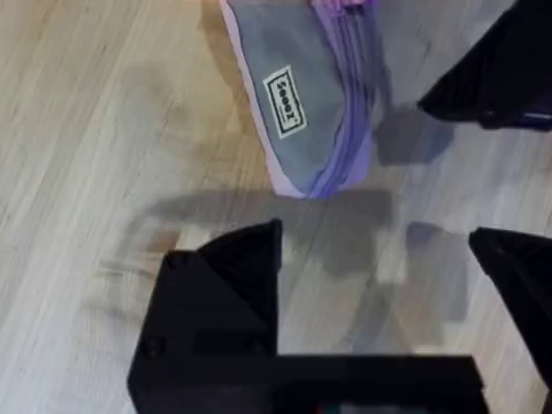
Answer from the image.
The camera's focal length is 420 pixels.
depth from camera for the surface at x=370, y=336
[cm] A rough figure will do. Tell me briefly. 30 centimetres.
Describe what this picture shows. A grey and purple zippered pouch lies on a pale wood-grain surface, with black gripper parts and their shadows around it.
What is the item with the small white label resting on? It is resting on a light wooden surface.
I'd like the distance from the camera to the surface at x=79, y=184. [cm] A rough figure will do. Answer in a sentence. It's about 30 centimetres away.
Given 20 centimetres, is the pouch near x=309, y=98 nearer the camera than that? No
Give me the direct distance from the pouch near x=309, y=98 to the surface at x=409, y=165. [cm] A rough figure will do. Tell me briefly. Straight line: 11 centimetres.
